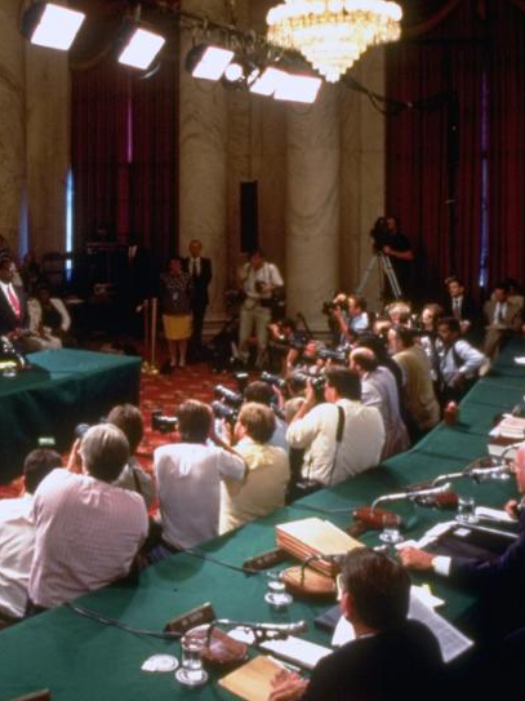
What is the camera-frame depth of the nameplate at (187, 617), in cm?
286.3
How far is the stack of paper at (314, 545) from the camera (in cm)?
350.2
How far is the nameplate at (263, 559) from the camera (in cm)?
343.6
